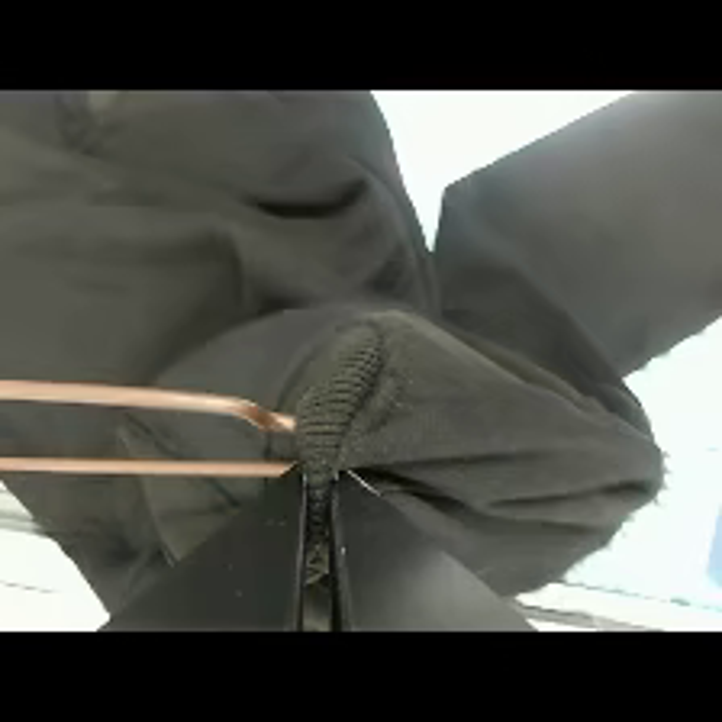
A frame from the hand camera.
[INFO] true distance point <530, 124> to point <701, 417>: 194 millimeters.
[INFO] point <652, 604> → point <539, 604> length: 63 millimeters.
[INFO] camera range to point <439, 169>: 436 millimeters.
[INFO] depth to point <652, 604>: 435 millimeters.
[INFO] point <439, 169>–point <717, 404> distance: 208 millimeters.
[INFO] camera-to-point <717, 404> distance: 419 millimeters.
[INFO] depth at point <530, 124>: 426 millimeters.
